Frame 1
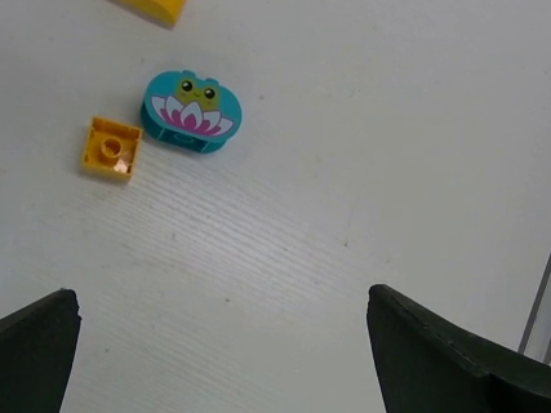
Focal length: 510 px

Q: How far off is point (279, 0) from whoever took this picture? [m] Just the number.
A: 0.391
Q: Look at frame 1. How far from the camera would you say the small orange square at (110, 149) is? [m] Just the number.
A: 0.319
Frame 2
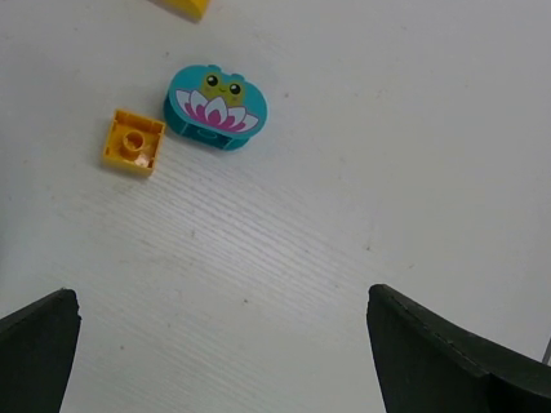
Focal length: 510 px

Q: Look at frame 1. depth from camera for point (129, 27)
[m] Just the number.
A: 0.347
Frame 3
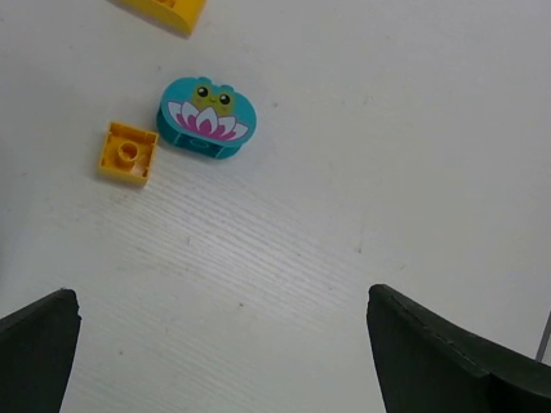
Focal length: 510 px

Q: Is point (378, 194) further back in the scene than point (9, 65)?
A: yep
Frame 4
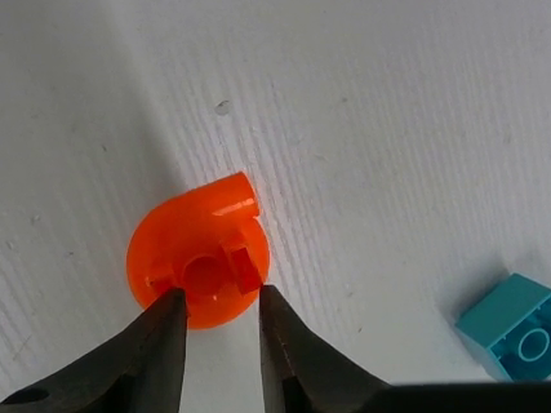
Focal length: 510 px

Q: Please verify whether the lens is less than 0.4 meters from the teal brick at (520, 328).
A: yep
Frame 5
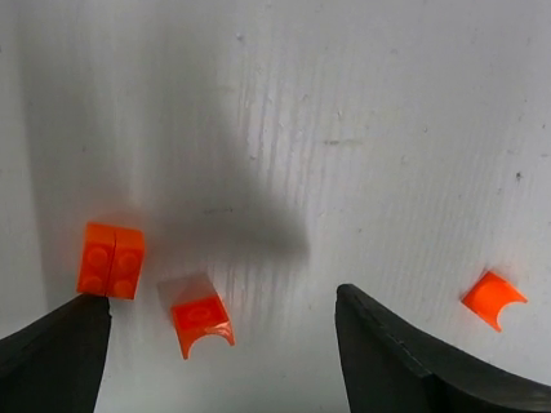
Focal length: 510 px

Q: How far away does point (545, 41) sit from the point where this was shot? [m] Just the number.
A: 0.167
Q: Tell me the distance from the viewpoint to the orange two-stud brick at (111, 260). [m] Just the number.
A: 0.134
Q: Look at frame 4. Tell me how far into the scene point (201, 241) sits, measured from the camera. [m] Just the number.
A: 0.154
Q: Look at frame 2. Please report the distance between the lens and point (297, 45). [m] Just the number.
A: 0.378
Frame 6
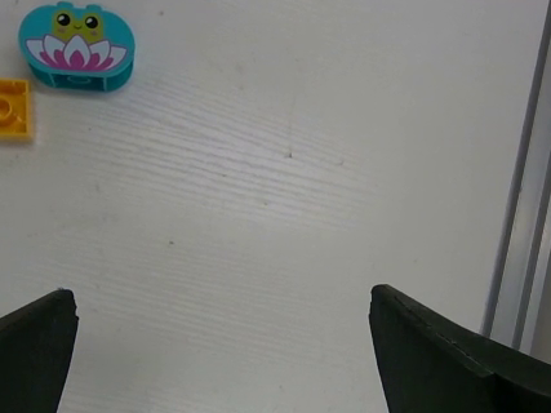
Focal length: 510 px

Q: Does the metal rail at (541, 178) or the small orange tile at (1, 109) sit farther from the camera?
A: metal rail
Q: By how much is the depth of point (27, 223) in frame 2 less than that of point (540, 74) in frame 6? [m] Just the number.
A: 0.126
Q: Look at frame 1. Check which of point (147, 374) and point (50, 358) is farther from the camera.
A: point (147, 374)
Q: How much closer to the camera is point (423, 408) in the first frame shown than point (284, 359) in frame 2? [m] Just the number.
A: 0.239
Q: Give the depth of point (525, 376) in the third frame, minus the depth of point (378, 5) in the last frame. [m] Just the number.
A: -0.297
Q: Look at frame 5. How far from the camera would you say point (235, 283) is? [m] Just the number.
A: 0.161
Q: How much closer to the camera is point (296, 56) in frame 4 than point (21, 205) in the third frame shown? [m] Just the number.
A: 0.148
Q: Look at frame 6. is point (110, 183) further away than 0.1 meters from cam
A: yep
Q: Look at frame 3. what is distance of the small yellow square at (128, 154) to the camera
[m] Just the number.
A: 0.326
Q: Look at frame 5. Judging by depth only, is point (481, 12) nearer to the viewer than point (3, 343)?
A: nope
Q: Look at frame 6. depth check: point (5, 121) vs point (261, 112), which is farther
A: point (261, 112)
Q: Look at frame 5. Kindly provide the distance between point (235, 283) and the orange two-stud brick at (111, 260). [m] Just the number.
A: 0.042
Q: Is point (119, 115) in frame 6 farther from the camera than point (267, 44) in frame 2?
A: nope
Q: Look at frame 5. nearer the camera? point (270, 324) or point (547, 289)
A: point (270, 324)
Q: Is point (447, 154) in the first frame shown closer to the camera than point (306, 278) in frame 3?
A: nope
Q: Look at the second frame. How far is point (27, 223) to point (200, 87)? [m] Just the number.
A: 0.134
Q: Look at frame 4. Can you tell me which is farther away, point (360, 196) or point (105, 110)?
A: point (360, 196)
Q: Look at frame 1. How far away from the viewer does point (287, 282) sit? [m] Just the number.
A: 0.362
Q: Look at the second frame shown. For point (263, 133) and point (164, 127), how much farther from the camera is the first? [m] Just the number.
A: 0.047
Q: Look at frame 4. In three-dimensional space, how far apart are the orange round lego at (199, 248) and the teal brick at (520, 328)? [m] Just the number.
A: 0.121
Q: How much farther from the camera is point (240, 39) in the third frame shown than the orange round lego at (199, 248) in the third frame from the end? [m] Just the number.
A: 0.227
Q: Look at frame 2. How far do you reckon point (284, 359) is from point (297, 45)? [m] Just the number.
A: 0.223
